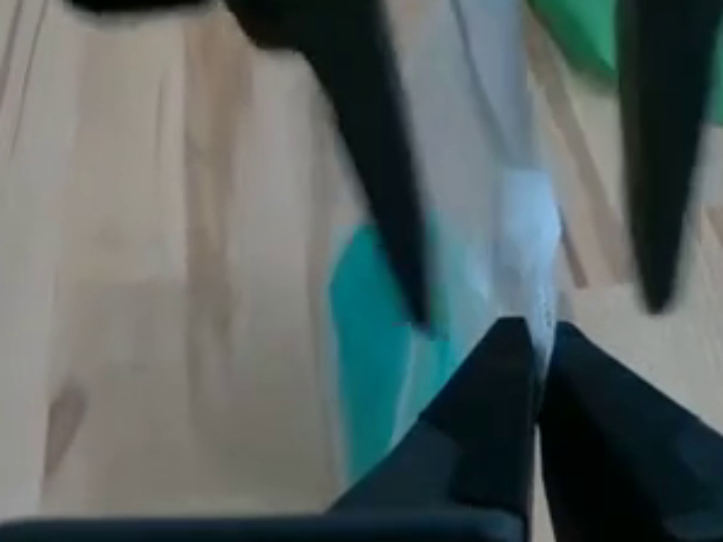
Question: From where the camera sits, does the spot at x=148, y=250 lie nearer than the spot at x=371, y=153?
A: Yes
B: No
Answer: B

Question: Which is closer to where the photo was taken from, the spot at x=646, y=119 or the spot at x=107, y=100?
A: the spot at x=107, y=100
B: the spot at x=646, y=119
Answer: B

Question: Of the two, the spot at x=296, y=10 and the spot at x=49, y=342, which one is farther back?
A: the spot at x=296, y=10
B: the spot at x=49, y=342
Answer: B

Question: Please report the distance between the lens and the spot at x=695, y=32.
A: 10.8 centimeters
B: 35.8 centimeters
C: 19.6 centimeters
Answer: A

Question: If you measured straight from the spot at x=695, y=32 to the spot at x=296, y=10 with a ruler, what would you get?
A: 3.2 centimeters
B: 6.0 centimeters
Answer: B

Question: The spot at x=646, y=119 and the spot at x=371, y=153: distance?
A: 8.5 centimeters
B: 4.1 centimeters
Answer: B

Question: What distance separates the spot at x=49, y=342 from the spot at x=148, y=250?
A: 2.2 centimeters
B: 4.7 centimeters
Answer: B

